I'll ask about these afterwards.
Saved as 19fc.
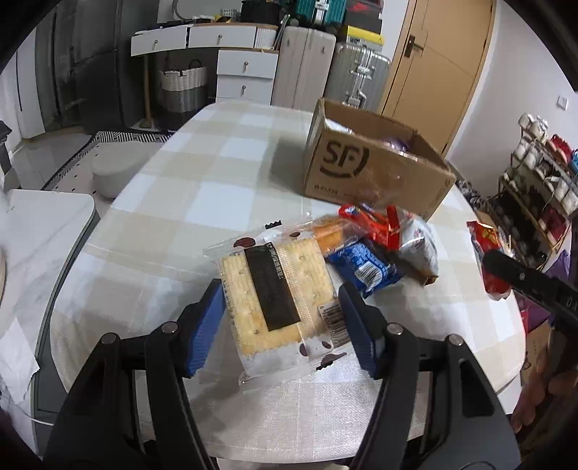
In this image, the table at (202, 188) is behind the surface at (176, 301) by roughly 0.12 metres.
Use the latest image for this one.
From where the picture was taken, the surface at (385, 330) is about 0.07 metres away.
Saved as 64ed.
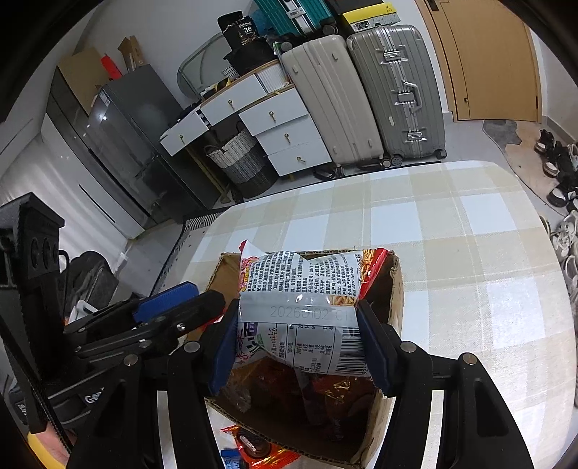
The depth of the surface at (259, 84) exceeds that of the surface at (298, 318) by 0.90 metres.
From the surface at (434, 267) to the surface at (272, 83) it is 1.31 metres.
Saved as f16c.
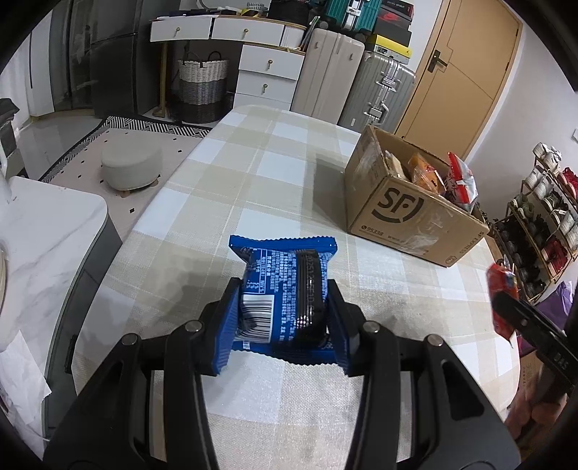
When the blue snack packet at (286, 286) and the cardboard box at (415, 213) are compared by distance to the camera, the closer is the blue snack packet.
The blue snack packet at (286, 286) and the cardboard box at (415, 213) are 0.25 metres apart.
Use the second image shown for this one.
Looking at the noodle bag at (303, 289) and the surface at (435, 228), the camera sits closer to the noodle bag at (303, 289).
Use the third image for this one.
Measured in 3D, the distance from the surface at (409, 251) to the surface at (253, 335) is 0.32 metres.
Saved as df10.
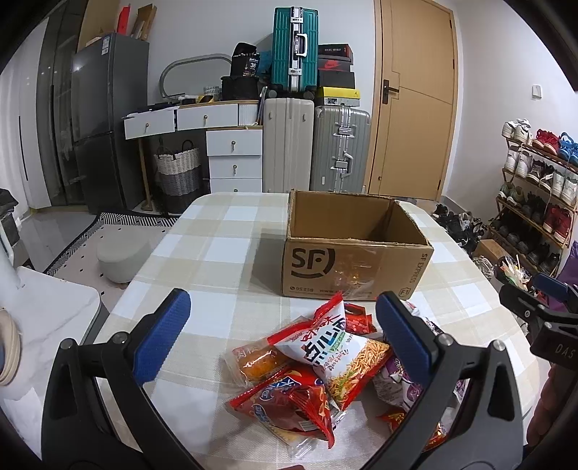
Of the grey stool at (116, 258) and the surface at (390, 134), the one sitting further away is the surface at (390, 134).
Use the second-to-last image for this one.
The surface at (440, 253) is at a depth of 0.31 metres.
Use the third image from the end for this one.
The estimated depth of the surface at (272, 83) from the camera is 1.03 metres.
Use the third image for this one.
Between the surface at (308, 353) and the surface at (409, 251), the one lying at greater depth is the surface at (409, 251).
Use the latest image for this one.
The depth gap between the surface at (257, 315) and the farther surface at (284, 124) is 1.07 metres.
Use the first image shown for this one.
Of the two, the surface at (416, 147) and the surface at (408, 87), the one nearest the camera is the surface at (416, 147).
